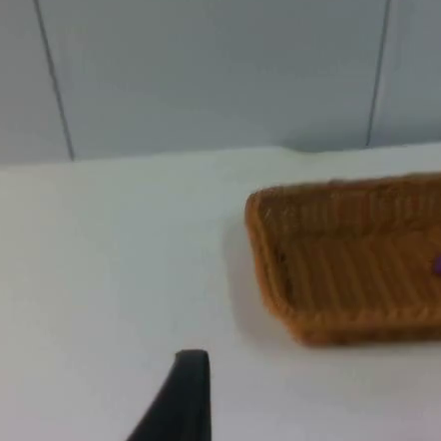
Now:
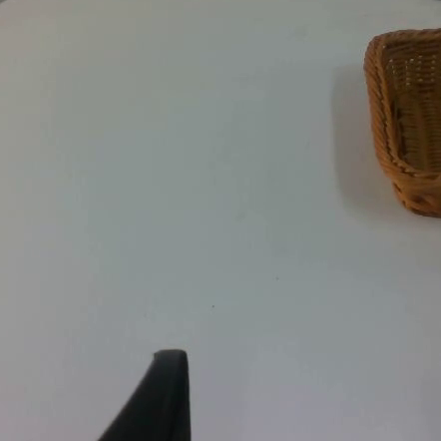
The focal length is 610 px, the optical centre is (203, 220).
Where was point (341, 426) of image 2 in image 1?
out of view
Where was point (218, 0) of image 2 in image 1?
[114, 166]
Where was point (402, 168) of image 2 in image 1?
[286, 310]
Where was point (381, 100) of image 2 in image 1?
[262, 250]
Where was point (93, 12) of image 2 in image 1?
out of view
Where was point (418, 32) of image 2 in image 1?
[287, 188]
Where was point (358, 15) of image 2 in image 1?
[239, 171]
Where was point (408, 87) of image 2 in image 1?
[287, 233]
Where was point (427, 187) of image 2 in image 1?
[310, 325]
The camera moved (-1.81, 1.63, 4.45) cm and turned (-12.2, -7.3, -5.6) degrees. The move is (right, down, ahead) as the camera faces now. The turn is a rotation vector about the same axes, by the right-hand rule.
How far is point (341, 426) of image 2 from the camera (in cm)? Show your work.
In image 1: out of view, so can't triangulate
Depth by eye ≈ 40.1 cm
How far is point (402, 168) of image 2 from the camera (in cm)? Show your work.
In image 1: (286, 310)
Lens distortion: small
With the camera's turn undone = (286, 310) rotated by (12.2, 7.3, 5.6) degrees = (363, 192)
Parallax in x = 363 − 402 = -39 px
Pixels from centre = 363 − 203 = 160 px
Depth = (focal length × move right − pixels from centre × move ahead) / parallax = (610 × (-1.81) − 160 × 4.45) / (-39) = (-1104.1 − 712) / (-39) = -1816.1 / (-39) = 46.6 cm
